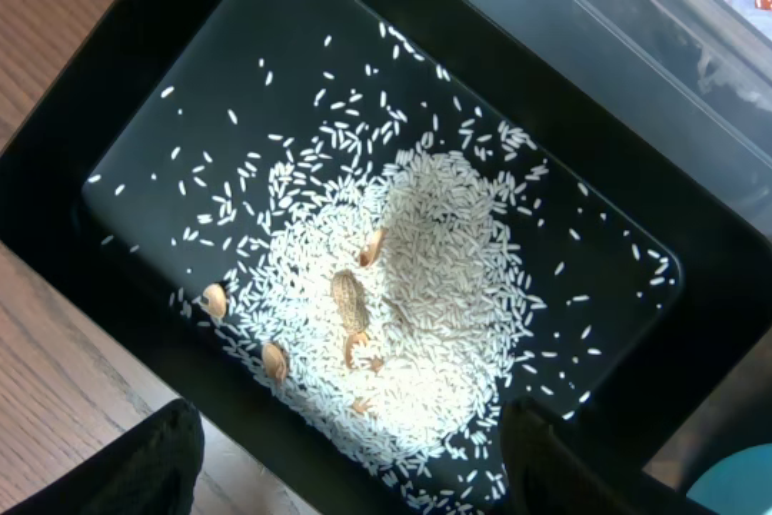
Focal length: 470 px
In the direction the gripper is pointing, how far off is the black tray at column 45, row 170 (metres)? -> Measured along the approach axis, the fingertips are short of the black tray at column 45, row 170 by 0.127 m.
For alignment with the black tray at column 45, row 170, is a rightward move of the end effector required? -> no
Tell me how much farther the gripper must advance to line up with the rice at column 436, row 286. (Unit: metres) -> Depth-wise, along the approach, the rice at column 436, row 286 lies in front of the fingers by 0.111 m.
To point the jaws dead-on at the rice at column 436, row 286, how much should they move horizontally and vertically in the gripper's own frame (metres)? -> In the tool frame, pointing the fingers straight at the rice at column 436, row 286 calls for a shift of 0.041 m to the right and 0.031 m down.
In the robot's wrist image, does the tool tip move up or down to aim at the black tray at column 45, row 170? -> The gripper, to aim squarely at the black tray at column 45, row 170, must move in the image up.
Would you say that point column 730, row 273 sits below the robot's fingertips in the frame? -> No.
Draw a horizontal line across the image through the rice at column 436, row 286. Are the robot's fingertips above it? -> No.
